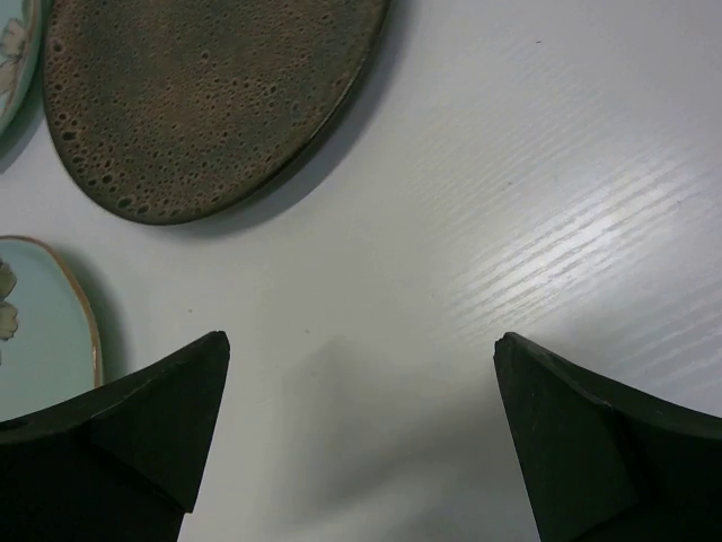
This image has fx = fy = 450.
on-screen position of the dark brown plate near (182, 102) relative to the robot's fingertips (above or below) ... above
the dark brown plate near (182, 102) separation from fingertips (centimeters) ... 18.4
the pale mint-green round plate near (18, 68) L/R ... left
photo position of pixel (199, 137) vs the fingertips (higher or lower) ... higher
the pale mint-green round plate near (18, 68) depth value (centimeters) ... 31.1
